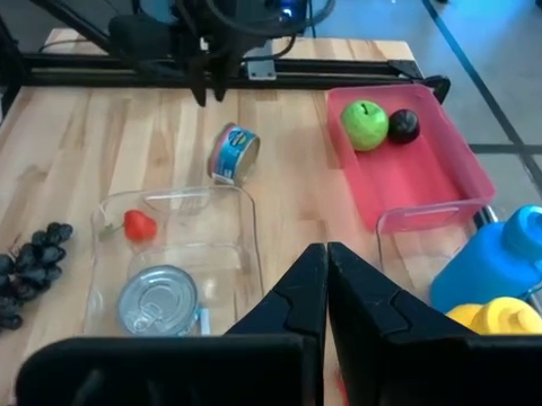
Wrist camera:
Which is nearer to us in this shot, point <248, 72> or point <87, 237>?
A: point <87, 237>
B: point <248, 72>
Answer: A
Quick one: depth of point <10, 134>?
A: 59.7 cm
B: 27.7 cm
Answer: A
How far is point <160, 261> from where the picture was taken?
A: 48.1 cm
B: 30.8 cm
Answer: A
Depth reading at point <226, 65>?
A: 61.1 cm
B: 42.4 cm
Answer: B
